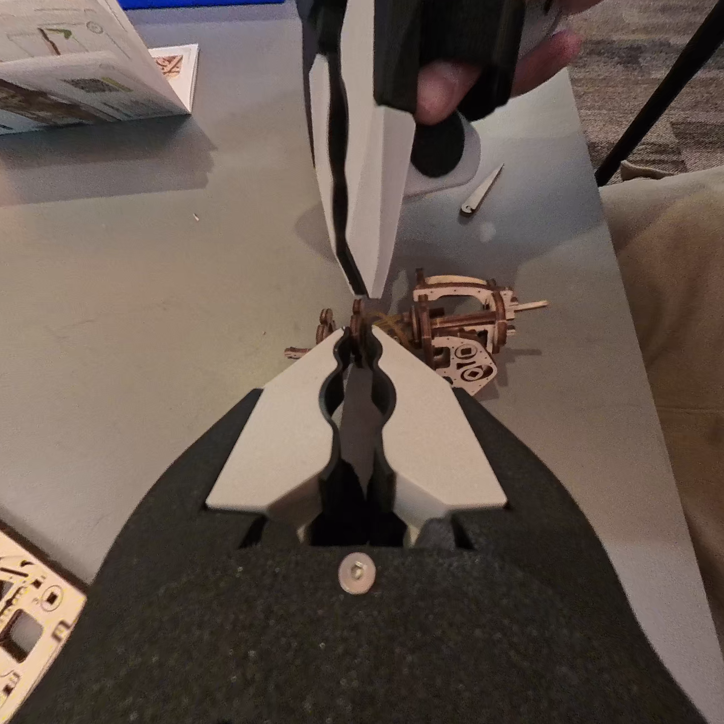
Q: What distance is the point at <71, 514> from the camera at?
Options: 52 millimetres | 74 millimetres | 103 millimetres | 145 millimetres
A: 145 millimetres
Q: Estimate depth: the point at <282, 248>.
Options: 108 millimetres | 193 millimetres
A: 193 millimetres
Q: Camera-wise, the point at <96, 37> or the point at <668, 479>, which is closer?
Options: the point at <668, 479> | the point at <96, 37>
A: the point at <668, 479>
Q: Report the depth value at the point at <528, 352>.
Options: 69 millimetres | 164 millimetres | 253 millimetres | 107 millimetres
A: 164 millimetres
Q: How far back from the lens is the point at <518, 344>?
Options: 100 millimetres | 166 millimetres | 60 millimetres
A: 166 millimetres
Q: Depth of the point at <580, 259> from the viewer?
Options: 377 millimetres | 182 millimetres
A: 182 millimetres
